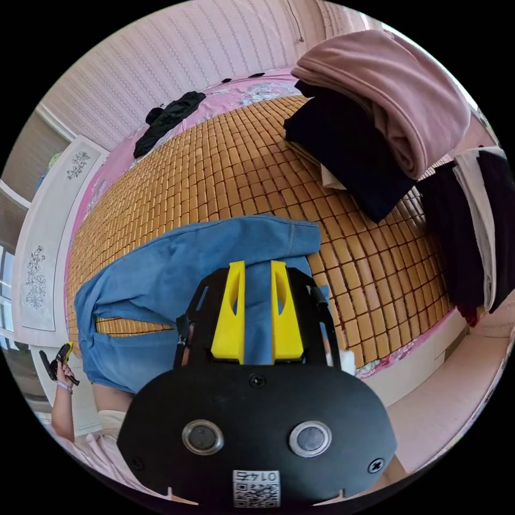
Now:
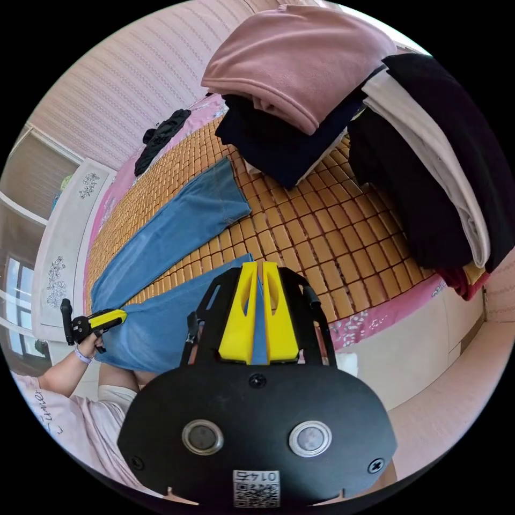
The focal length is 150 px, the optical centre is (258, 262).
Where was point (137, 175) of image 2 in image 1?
[136, 156]
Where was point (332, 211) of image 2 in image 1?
[402, 250]
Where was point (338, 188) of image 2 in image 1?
[405, 227]
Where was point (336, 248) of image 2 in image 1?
[404, 286]
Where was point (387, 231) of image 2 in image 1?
[433, 272]
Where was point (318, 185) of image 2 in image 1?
[390, 221]
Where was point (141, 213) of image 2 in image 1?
[145, 203]
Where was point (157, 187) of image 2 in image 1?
[170, 173]
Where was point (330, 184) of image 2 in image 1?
[398, 220]
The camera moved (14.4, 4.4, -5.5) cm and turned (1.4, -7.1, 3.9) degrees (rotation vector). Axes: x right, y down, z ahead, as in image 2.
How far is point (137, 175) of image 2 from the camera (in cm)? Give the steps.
Same point in image 1: (136, 156)
Lens distortion: too large to triangulate
Estimated depth ~ 61.6 cm
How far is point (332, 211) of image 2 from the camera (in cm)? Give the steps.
Same point in image 1: (402, 250)
Lens distortion: too large to triangulate
Estimated depth ~ 20.5 cm
